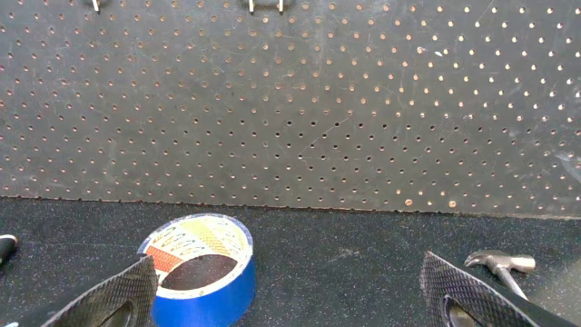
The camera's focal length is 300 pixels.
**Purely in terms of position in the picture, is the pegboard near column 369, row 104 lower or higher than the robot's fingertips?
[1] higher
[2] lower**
[1] higher

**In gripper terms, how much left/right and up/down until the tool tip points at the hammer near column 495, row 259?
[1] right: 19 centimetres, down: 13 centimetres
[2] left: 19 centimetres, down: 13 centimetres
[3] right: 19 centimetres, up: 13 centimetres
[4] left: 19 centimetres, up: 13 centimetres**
[1] right: 19 centimetres, down: 13 centimetres

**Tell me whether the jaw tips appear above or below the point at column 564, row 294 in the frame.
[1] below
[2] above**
[2] above

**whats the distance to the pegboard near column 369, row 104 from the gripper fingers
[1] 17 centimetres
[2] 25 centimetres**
[2] 25 centimetres

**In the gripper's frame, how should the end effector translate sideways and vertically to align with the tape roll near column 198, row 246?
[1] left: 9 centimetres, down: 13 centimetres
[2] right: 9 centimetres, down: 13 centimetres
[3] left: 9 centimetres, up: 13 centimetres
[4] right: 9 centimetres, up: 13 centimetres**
[1] left: 9 centimetres, down: 13 centimetres

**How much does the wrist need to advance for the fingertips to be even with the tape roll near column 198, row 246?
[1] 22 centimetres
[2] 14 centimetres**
[2] 14 centimetres

